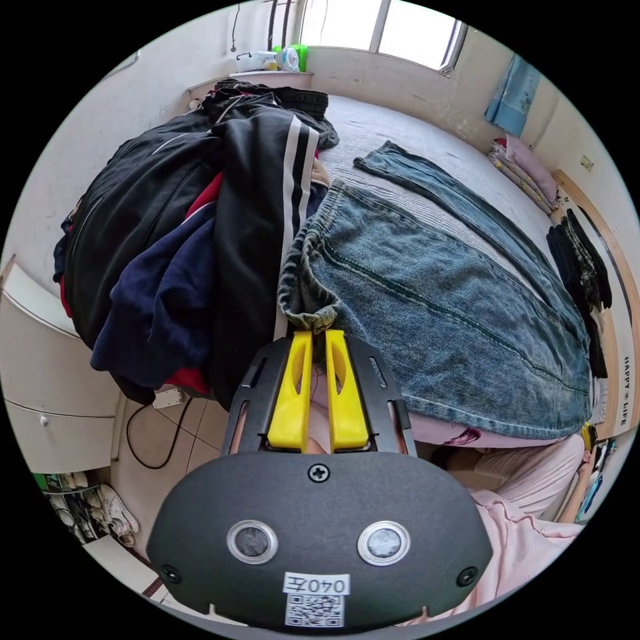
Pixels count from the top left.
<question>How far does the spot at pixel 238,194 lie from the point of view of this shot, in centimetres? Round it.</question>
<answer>about 15 centimetres</answer>
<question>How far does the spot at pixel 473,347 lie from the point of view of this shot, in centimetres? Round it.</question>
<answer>about 19 centimetres</answer>
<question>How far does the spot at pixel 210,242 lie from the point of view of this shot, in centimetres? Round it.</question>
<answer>about 14 centimetres</answer>
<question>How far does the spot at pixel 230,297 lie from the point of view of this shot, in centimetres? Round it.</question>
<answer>about 15 centimetres</answer>
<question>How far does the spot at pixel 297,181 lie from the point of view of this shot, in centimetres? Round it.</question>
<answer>about 16 centimetres</answer>
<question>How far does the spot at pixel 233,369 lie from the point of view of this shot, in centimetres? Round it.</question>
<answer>about 16 centimetres</answer>
